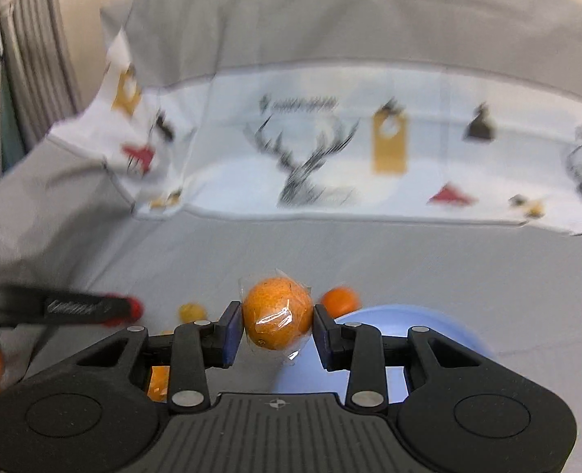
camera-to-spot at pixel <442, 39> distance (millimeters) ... 381
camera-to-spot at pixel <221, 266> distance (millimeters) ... 374
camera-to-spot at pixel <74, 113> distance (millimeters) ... 744
